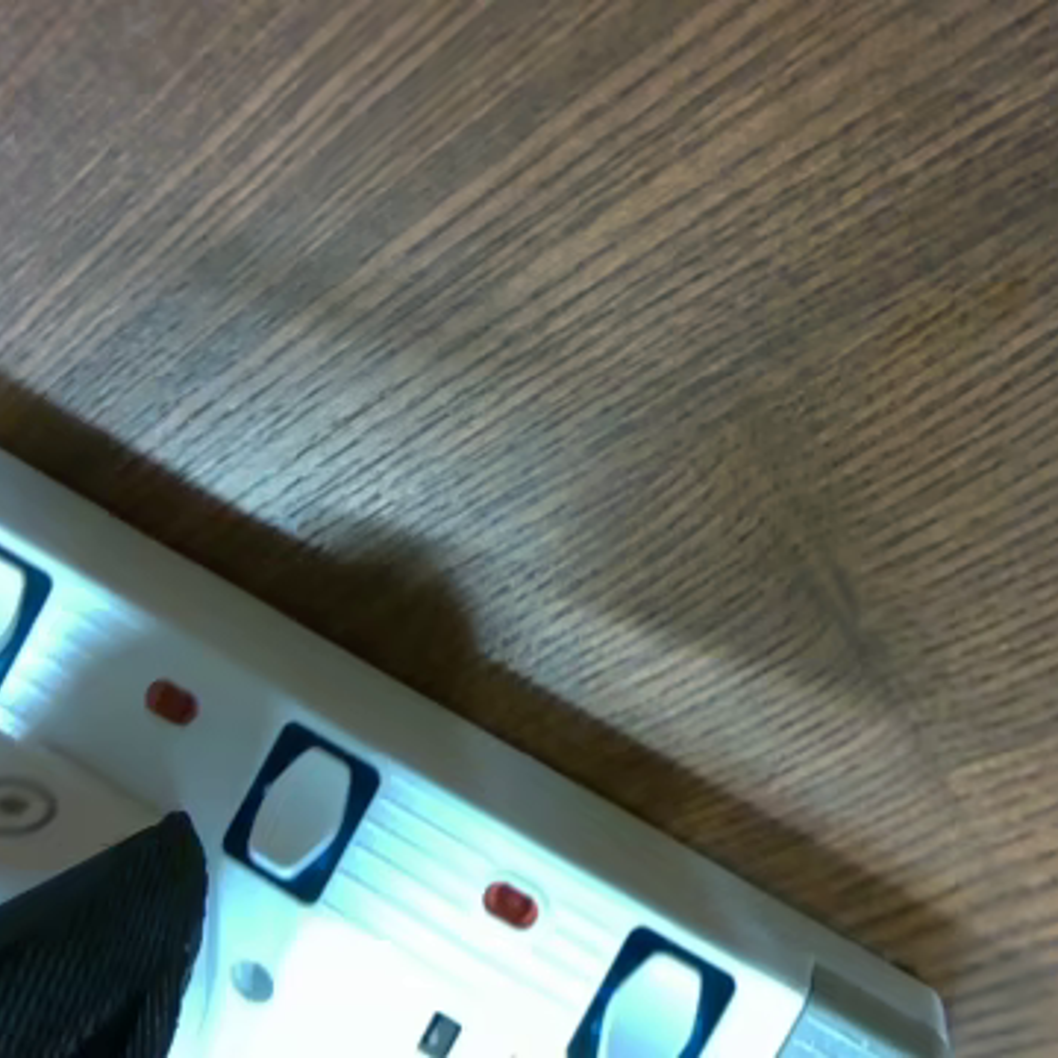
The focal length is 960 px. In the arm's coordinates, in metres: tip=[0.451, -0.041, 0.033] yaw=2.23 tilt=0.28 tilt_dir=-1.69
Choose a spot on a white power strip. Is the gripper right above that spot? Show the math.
White power strip: at (459, 912)
Going straight down, the gripper lands at: (724, 704)
Gap right in the image ≈ -0.032 m
Gap up in the image ≈ -0.023 m
Image right, in the arm's axes = (cos(yaw), sin(yaw)) = (cos(2.23), sin(2.23)) = (-0.612, 0.790)
Image up, in the arm's axes = (-sin(yaw), cos(yaw)) = (-0.790, -0.612)
Move = gap right × image right + gap up × image up = -0.032 × (-0.612, 0.790) + (-0.023) × (-0.790, -0.612) = (0.038, -0.011) m
New position = tip + move = (0.451, -0.041) + (0.038, -0.011) = (0.489, -0.052) m
Length of the move = √(0.038² + (-0.011)²) = 0.040 m
Lined up (within 0.02 m)? 0.040 ≥ 0.02, so no
